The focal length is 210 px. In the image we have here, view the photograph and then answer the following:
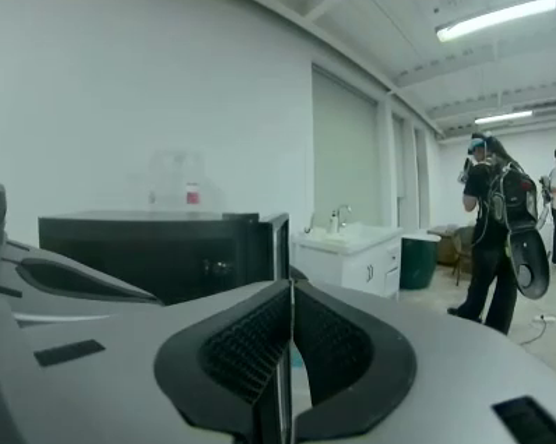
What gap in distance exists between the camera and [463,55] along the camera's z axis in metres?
1.46

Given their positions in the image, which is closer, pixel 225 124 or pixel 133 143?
pixel 133 143

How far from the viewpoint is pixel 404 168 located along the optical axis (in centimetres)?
317.0

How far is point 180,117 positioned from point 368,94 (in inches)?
96.54

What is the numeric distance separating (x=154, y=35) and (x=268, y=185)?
48.53 inches

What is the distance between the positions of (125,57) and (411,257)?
113.27 inches

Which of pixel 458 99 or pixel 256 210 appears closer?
pixel 256 210

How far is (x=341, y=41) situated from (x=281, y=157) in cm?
143.8

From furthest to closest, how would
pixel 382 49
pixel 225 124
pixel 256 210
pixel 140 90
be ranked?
pixel 382 49 → pixel 256 210 → pixel 225 124 → pixel 140 90

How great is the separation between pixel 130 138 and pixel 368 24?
7.483ft

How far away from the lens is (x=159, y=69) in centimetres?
93.9

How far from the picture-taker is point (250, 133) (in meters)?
1.35

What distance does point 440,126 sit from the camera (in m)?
3.44

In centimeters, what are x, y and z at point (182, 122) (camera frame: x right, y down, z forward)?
(-56.5, -55.0, 107.9)

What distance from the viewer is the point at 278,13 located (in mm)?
1216

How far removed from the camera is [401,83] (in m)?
2.21

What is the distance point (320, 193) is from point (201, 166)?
3.991ft

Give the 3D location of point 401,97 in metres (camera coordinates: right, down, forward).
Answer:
(1.871, -1.835, 2.487)

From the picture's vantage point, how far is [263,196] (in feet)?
4.81

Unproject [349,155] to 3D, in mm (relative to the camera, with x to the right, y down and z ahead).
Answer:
(815, -736, 2213)

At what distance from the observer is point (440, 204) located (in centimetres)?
396.2

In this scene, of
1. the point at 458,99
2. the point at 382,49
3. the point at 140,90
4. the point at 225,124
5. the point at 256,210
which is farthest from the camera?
the point at 458,99

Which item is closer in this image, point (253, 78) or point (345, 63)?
point (253, 78)
